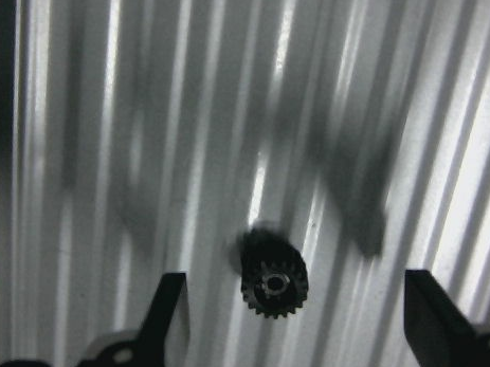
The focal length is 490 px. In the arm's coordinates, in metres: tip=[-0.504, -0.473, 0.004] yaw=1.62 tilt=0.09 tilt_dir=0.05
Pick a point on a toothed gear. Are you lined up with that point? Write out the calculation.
Toothed gear: at (273, 267)
Spot straight below the gripper: (294, 293)
Error right in the picture: about -0.007 m
Error up in the picture: about 0.009 m
Picture right, in the arm's axes = (cos(yaw), sin(yaw)) = (cos(1.62), sin(1.62)) = (-0.049, 0.999)
Picture up, in the arm's axes = (-sin(yaw), cos(yaw)) = (-0.999, -0.049)
Move = error right * picture right + error up * picture up = -0.007 * (-0.049, 0.999) + 0.009 * (-0.999, -0.049) = (-0.009, -0.007) m
New position = tip + move = (-0.504, -0.473) + (-0.009, -0.007) = (-0.513, -0.480) m
Length of the move = sqrt((-0.009)^2 + (-0.007)^2) = 0.011 m
Lined up (within 0.02 m)? 0.011 < 0.02, so yes
